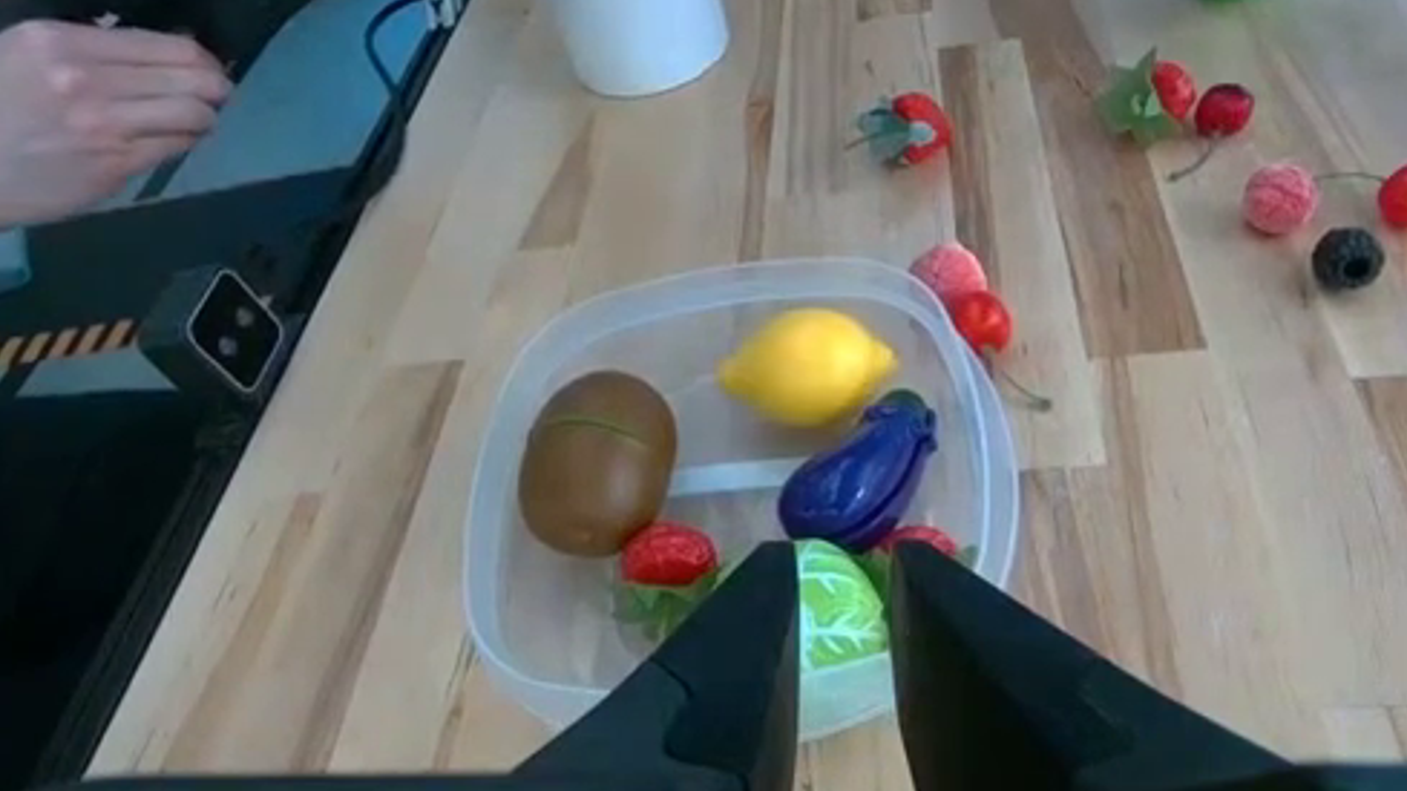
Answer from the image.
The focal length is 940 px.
Between the strawberry @ 916,122 and the tub @ 513,631, the nearer to the camera turns out to be the tub.
To grasp the brown kiwi @ 602,461, the gripper must open about 4.9 cm.
From the look of it, the dark berry @ 1345,257 is 34.3 cm from the camera.
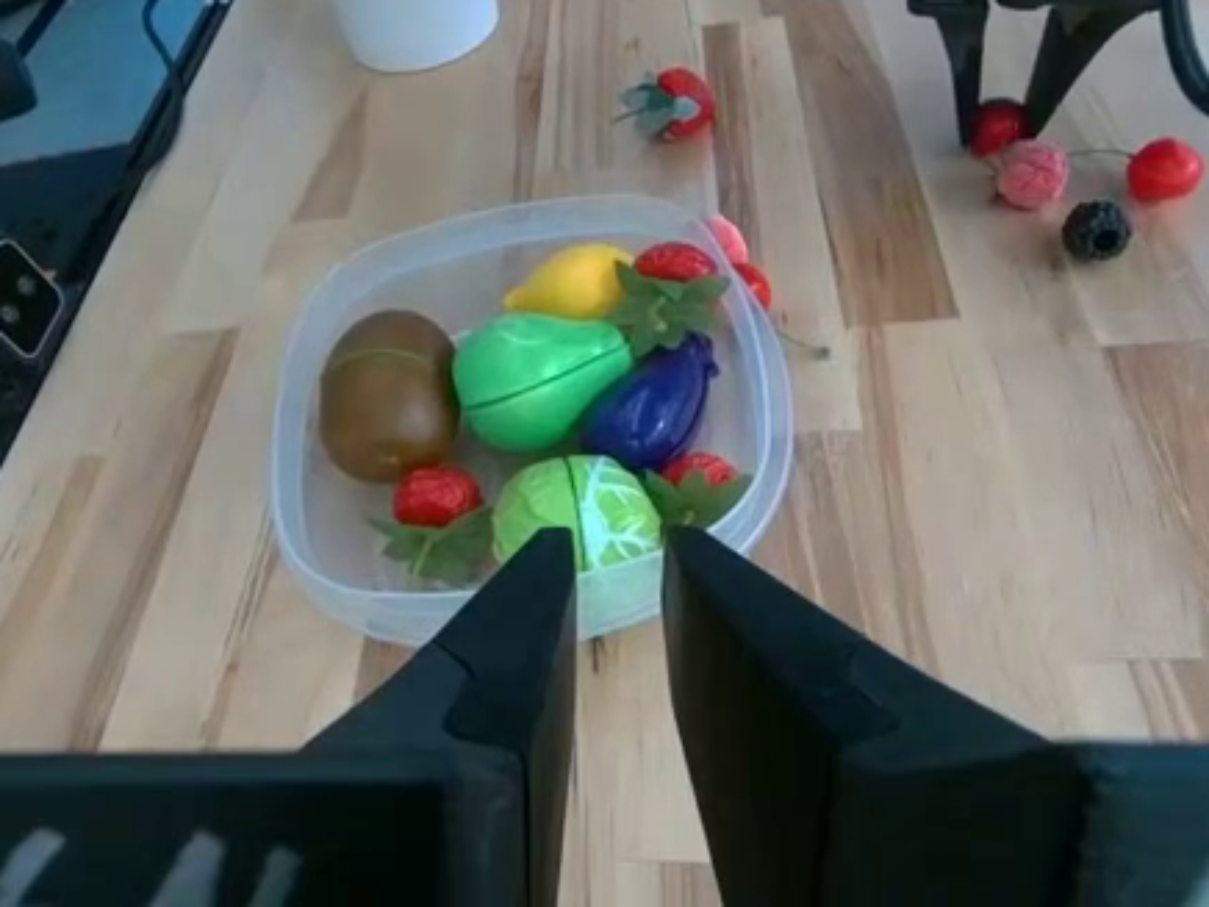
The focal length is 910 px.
From the look of it, the green pear @ 542,384 is 29.1 cm from the camera.
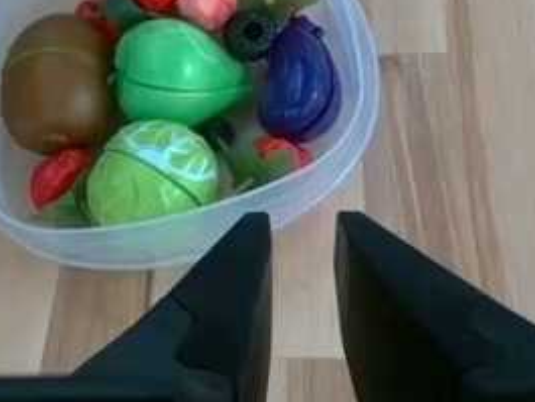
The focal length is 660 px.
From the look of it, the produce @ 176,73 is 27.5 cm from the camera.
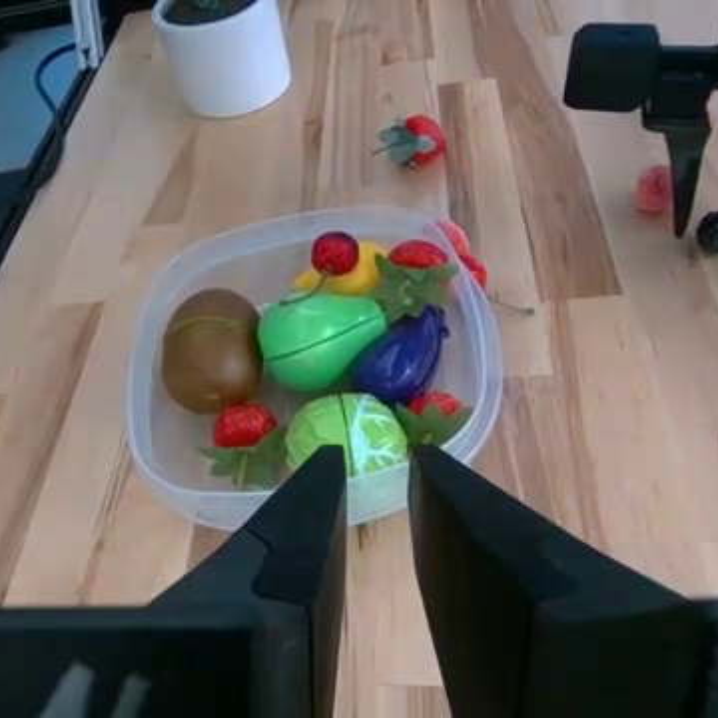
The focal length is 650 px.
From the look of it, the fuzzy brown kiwi @ 208,348 is 30.5 cm from the camera.
